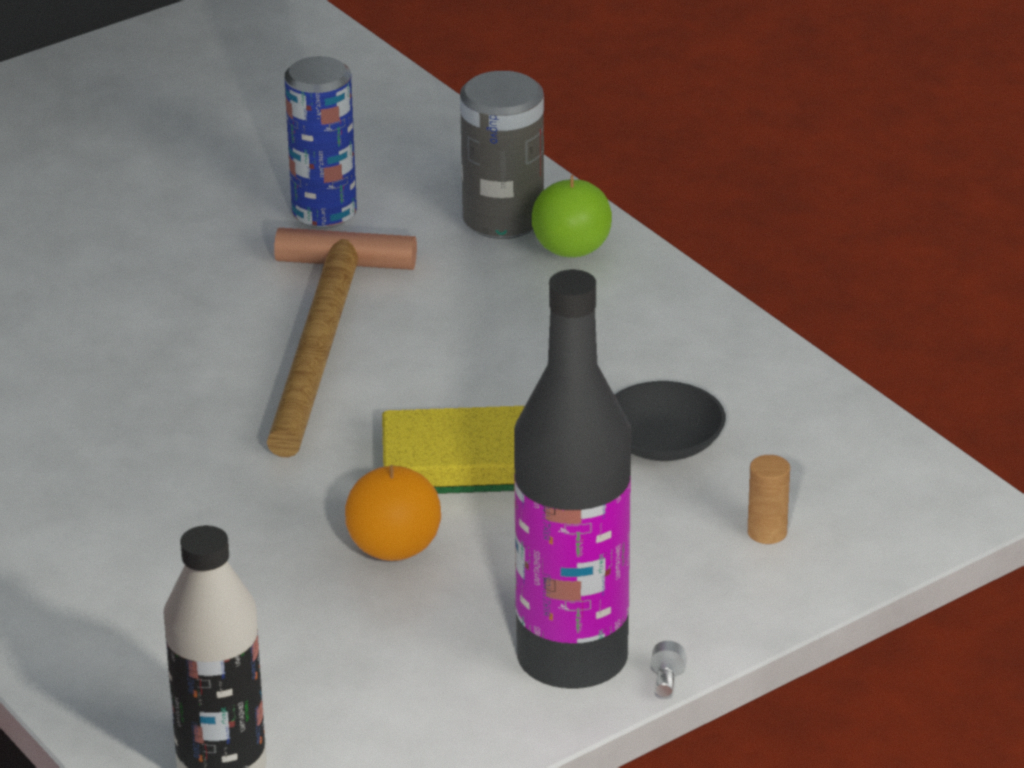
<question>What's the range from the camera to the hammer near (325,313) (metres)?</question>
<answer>2.58 metres</answer>
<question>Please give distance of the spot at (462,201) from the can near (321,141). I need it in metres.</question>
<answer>0.13 metres</answer>
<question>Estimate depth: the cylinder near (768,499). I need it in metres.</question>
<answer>2.36 metres</answer>
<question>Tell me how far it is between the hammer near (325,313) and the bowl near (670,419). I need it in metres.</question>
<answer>0.28 metres</answer>
